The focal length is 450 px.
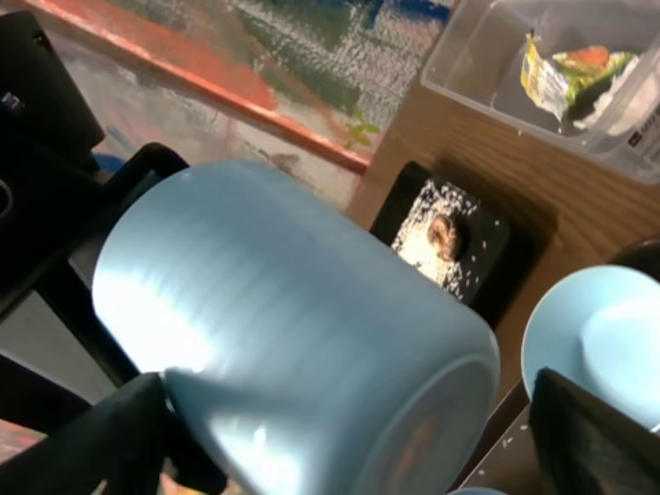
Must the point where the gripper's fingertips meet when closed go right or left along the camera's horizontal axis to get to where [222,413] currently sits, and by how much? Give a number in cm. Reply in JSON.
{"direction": "left", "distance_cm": 2.6}

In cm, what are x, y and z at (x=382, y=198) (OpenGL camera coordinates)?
(9.1, 8.3, -75.8)

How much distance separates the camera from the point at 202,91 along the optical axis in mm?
764

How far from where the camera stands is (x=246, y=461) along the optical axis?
3.41 inches

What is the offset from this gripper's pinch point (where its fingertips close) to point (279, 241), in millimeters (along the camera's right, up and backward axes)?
(-16, 36, -3)

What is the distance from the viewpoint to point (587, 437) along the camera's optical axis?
0.077 m

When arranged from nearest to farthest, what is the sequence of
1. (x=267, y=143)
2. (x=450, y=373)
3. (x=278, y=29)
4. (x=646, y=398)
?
1. (x=450, y=373)
2. (x=646, y=398)
3. (x=278, y=29)
4. (x=267, y=143)

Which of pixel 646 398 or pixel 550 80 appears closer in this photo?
pixel 646 398

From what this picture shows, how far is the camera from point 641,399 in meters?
0.290

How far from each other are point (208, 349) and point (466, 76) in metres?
0.559

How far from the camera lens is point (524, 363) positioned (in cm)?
33.1

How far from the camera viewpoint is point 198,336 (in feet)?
0.307

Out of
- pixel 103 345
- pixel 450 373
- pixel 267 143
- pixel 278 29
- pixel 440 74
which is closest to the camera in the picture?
pixel 450 373

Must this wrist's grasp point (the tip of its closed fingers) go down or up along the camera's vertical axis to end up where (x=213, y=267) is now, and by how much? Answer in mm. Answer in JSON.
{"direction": "up", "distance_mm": 30}

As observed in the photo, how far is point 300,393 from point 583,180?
40.6 centimetres

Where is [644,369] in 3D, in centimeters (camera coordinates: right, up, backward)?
(21.7, -8.4, -29.5)

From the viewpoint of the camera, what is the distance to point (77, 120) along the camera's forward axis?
19.7 centimetres

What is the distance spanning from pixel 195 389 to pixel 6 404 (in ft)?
0.289

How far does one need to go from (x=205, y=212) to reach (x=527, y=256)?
383 mm

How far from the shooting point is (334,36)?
0.761 m

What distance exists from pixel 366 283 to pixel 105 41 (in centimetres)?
78.3

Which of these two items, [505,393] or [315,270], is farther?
[505,393]

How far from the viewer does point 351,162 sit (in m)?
0.866

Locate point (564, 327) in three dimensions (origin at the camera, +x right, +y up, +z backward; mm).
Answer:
(183, -63, -337)

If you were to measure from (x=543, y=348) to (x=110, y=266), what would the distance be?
0.322 m

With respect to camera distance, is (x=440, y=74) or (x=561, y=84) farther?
(x=440, y=74)

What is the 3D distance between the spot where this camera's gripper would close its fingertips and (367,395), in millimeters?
18
